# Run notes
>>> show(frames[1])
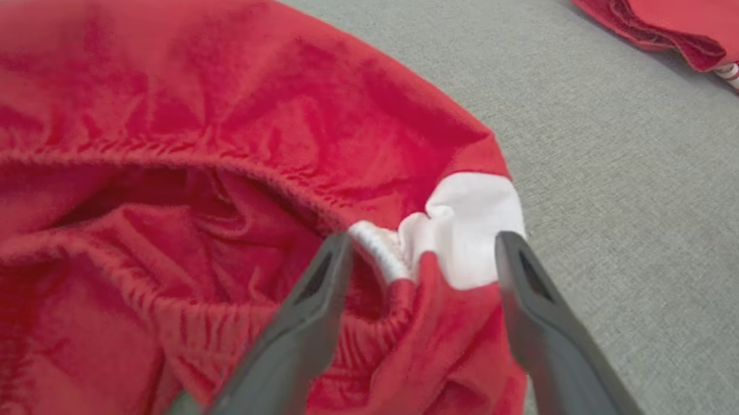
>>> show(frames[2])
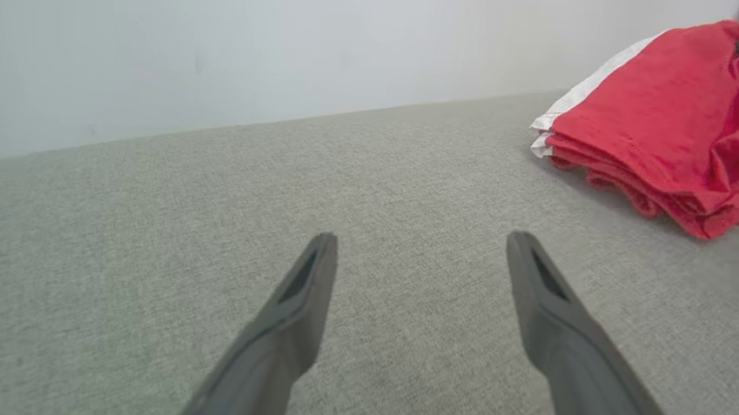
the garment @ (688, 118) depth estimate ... 0.243 m
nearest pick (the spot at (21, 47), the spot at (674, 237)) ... the spot at (674, 237)
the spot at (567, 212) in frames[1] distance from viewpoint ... 0.201 m
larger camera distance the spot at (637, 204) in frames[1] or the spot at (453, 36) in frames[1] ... the spot at (453, 36) in frames[1]
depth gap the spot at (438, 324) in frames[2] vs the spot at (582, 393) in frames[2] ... 0.101 m
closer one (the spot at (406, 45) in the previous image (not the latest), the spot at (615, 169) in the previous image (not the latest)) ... the spot at (615, 169) in the previous image (not the latest)
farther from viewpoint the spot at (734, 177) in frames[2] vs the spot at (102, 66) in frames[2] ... the spot at (102, 66) in frames[2]
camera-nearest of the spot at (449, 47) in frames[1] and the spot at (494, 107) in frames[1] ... the spot at (494, 107) in frames[1]
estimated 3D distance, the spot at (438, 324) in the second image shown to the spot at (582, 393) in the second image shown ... 0.103 m
